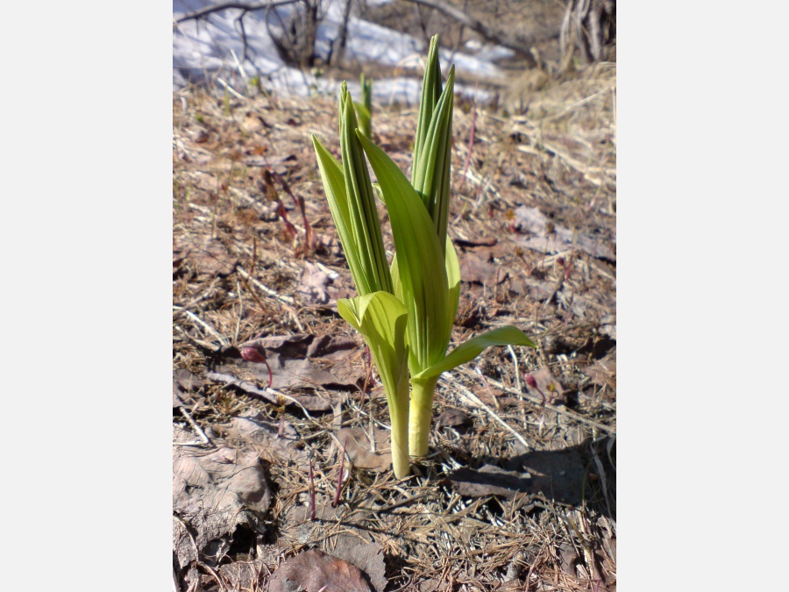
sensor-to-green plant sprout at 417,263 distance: 15.0 in
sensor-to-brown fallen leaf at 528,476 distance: 18.1 in
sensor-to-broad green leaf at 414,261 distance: 15.0 in
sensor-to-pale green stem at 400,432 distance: 17.0 in
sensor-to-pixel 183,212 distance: 25.6 in
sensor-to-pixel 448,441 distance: 18.7 in
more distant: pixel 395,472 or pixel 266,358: pixel 266,358
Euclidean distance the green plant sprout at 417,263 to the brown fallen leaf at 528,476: 6.3 in
